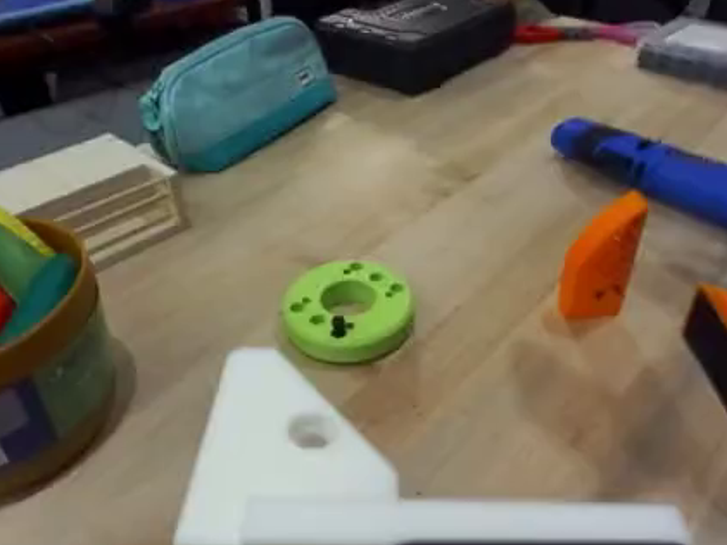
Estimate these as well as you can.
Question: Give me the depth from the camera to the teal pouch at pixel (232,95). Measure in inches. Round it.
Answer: 24

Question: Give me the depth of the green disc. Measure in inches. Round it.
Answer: 17

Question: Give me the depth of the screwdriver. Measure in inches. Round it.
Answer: 20

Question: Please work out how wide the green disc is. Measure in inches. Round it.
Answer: 3

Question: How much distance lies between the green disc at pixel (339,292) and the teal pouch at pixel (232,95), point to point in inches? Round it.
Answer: 11

